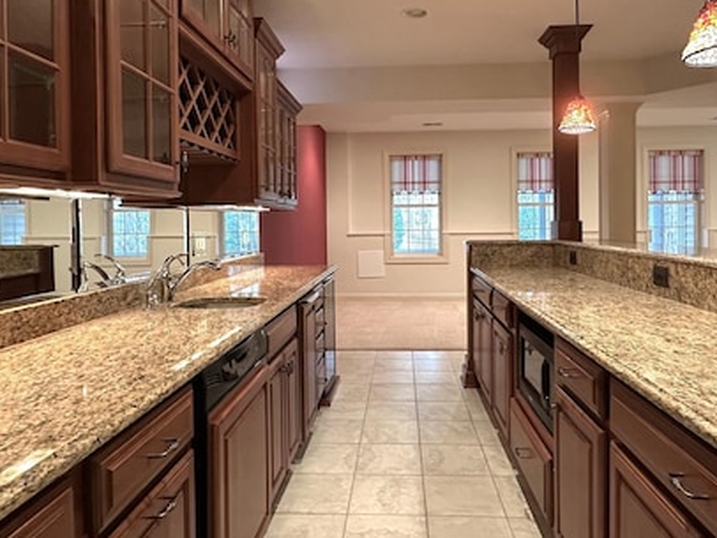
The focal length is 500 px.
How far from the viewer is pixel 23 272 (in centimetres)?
157

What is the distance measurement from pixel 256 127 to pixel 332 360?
5.71ft

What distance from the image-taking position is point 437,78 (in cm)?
459

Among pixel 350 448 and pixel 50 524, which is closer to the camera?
pixel 50 524

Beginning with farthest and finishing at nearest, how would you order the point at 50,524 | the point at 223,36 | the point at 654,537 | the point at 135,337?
the point at 223,36 → the point at 135,337 → the point at 654,537 → the point at 50,524

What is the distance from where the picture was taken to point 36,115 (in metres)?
1.26

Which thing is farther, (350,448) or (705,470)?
(350,448)

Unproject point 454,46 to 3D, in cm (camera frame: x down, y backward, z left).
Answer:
(-186, -404, -81)

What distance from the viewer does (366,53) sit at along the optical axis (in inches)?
166

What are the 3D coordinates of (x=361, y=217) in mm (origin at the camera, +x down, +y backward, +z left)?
(-830, -7868, -56)

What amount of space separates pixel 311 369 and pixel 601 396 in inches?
68.1

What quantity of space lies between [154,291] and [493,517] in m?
1.73

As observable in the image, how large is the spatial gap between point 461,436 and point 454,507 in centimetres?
72

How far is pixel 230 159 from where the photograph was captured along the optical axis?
107 inches

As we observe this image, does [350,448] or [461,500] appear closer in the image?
[461,500]

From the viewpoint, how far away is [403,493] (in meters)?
2.35

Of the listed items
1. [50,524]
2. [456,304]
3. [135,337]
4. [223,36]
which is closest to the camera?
[50,524]

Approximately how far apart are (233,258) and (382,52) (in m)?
2.14

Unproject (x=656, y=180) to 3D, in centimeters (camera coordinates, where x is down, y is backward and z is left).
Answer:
(-137, -750, -458)

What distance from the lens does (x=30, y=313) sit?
1.55m

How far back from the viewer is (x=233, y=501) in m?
1.52

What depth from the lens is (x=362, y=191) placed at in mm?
7803

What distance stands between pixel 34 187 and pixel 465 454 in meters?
2.30
